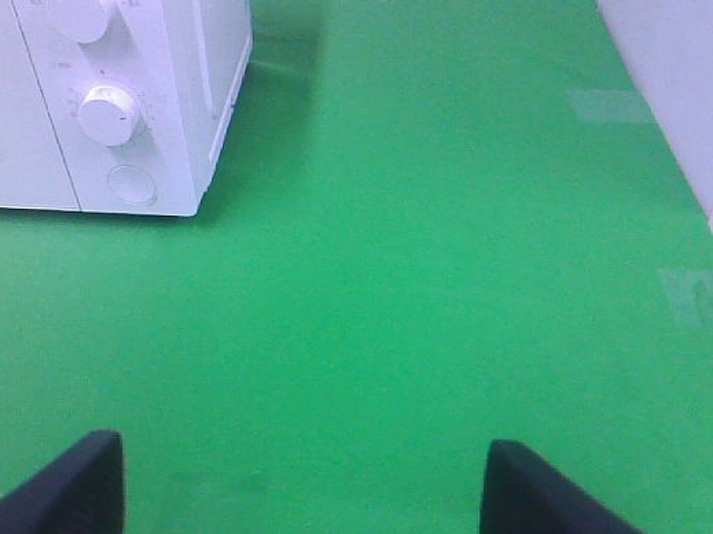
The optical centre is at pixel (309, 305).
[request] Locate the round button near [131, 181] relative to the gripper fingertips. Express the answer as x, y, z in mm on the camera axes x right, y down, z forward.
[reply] (-131, -122, 385)
